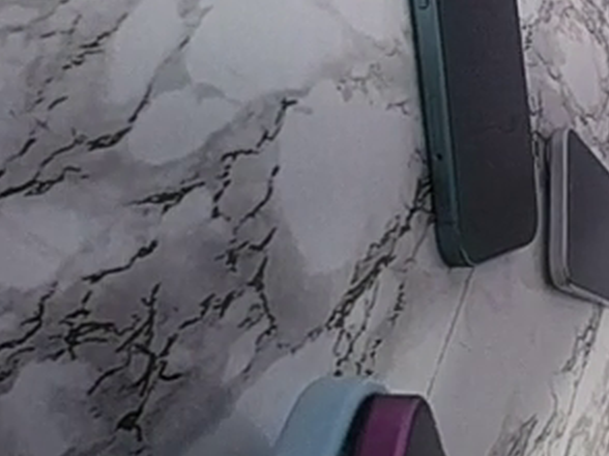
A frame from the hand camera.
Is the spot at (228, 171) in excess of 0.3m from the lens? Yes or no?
no
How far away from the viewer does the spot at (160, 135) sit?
0.124m
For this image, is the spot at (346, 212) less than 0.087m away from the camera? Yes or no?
no
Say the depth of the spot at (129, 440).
0.114m
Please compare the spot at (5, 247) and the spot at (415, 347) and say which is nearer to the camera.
the spot at (5, 247)
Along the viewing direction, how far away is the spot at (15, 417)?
0.097m
